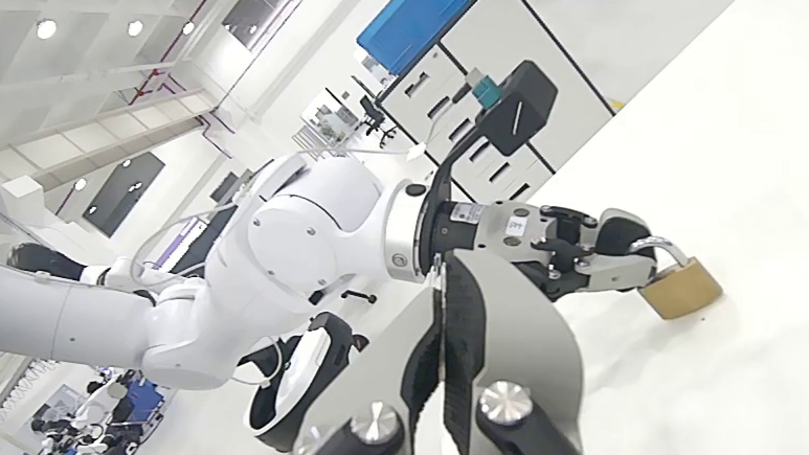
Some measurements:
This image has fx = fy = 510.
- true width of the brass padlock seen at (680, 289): 0.042 m
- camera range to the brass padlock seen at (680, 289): 0.338 m
